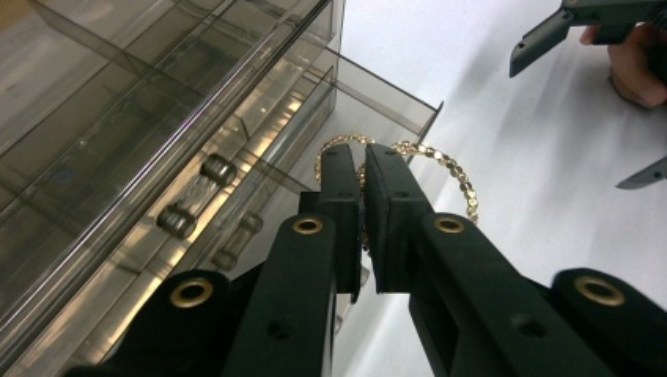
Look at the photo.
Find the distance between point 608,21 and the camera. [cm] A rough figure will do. 20 cm
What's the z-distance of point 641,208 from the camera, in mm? 236 mm
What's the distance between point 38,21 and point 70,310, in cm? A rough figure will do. 28 cm
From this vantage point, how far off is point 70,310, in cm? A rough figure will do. 11 cm
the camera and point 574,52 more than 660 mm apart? Nope
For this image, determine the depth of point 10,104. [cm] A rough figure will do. 25 cm
